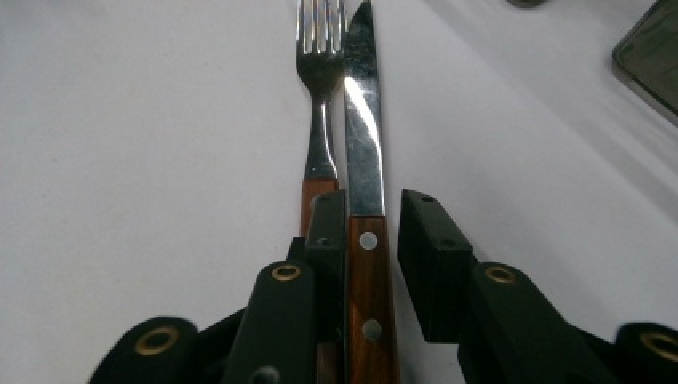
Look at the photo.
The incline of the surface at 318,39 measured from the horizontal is 6 deg.
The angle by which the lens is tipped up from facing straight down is 22 deg.
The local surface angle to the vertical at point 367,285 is 83 deg.
